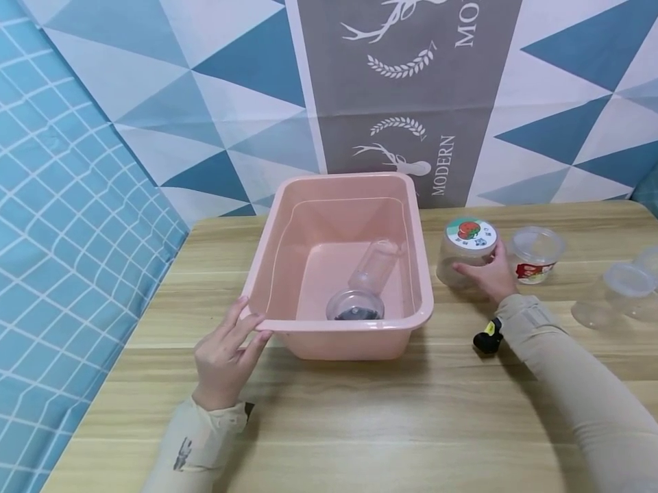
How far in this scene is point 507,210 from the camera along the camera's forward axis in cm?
66.1

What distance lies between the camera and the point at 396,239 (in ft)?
1.953

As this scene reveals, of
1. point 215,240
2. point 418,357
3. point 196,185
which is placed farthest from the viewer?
point 196,185

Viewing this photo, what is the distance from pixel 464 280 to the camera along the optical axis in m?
0.556

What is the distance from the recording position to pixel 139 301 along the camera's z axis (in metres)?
0.626

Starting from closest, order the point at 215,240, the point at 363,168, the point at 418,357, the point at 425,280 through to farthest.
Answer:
the point at 425,280 < the point at 418,357 < the point at 363,168 < the point at 215,240

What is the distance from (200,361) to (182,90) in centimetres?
48.0

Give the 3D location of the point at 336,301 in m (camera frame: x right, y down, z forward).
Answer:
(0.012, 0.088, 0.462)

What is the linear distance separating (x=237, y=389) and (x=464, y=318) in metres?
0.361

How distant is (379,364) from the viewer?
1.555 ft

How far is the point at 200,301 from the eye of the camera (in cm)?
62.7

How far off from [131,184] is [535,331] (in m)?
0.741

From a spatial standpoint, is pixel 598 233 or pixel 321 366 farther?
pixel 598 233

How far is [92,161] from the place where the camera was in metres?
0.584

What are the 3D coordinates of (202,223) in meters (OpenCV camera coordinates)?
(-0.294, -0.058, 0.772)

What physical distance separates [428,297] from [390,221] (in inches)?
10.26

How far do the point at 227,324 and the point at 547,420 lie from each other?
420mm

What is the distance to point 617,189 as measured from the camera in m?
0.615

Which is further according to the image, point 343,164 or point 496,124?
point 343,164

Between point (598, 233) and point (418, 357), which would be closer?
point (418, 357)

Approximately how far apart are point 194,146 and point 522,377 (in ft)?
2.312

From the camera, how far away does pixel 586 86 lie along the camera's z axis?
47.3cm

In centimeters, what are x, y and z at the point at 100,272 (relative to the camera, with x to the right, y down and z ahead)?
(-37.6, 4.8, 56.1)
